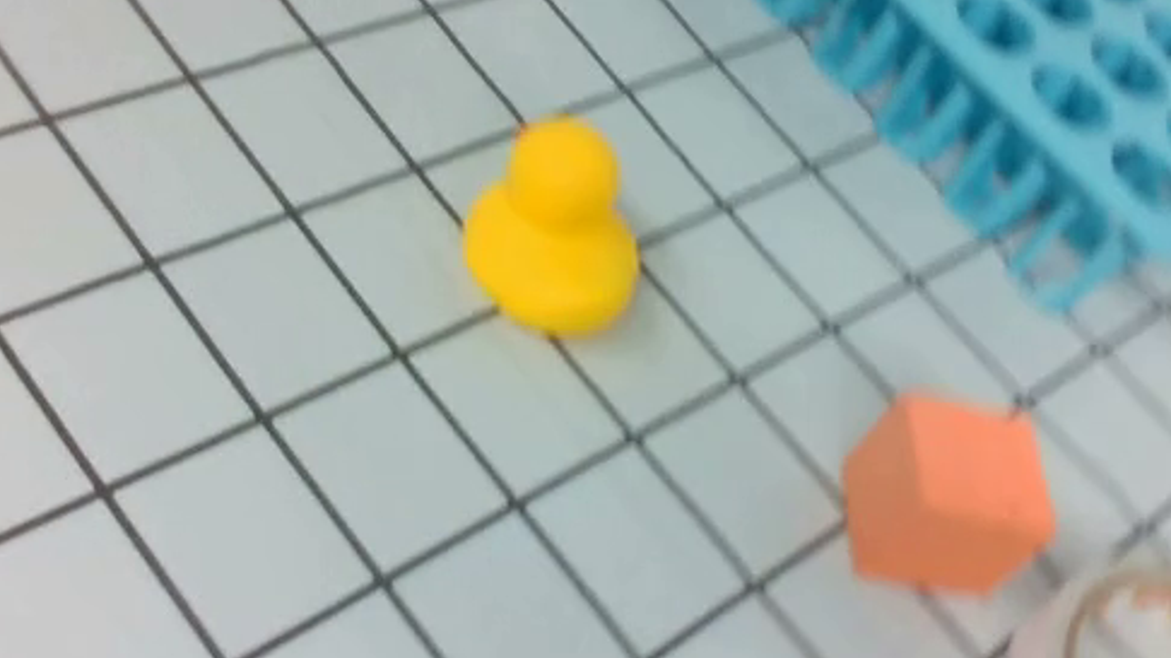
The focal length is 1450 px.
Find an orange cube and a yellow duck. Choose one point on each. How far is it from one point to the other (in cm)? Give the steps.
Orange cube: pixel (945, 478), depth: about 35.0 cm
Yellow duck: pixel (550, 249), depth: about 36.9 cm
Offset in the image plane: about 11.0 cm
Depth offset = 36.9 - 35.0 = 1.9 cm
Straight-line distance = sqrt(offset in the image plane^2 + depth offset^2) = sqrt(11.0^2 + 1.9^2) = 11.2 cm
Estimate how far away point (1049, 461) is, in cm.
42.0
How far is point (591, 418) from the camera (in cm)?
37.3
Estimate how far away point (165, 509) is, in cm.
31.9
